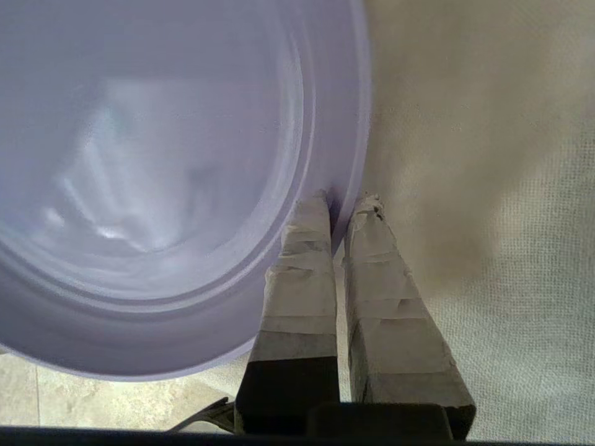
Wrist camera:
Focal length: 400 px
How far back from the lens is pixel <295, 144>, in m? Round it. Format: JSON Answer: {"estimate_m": 0.15}
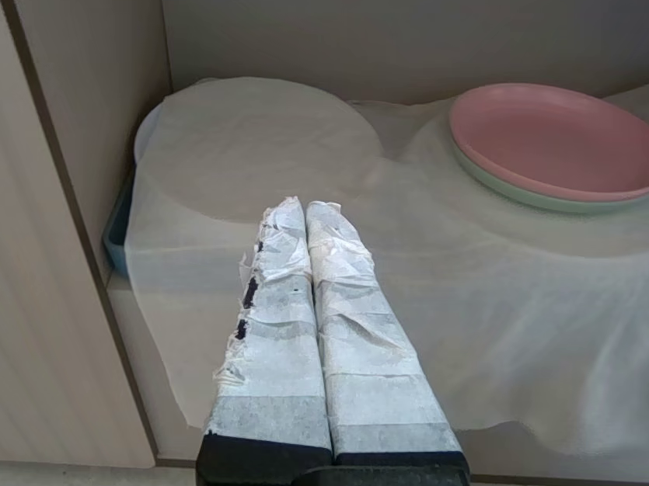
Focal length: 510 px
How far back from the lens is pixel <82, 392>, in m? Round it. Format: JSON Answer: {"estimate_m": 0.52}
